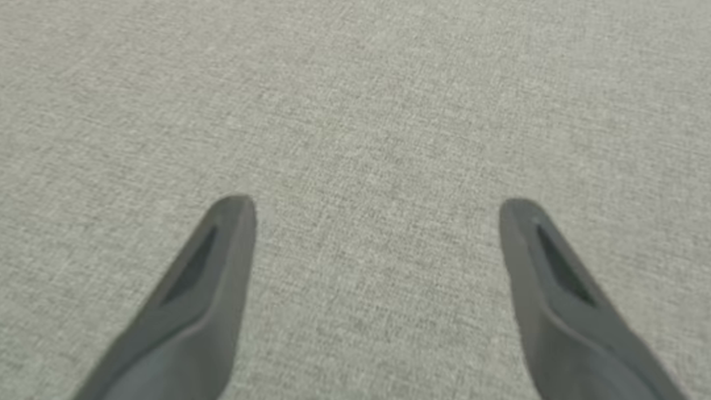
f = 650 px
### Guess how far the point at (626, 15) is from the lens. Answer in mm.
Around 307 mm.

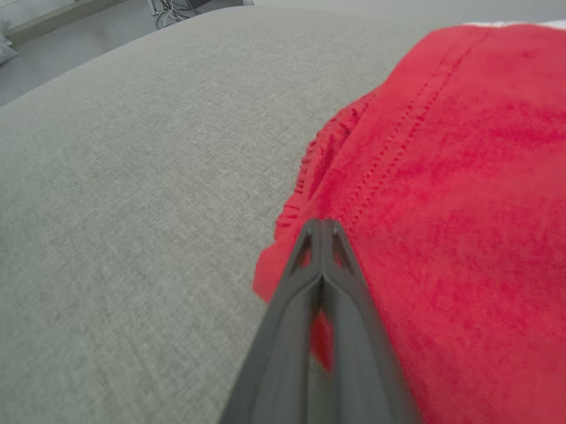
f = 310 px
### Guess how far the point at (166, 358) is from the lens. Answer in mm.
Around 103 mm.

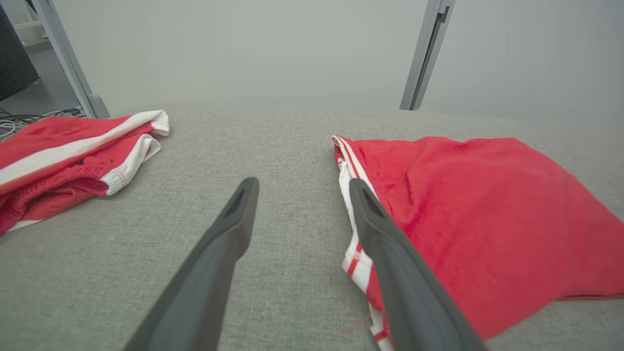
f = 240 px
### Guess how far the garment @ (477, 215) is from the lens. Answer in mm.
Around 164 mm.

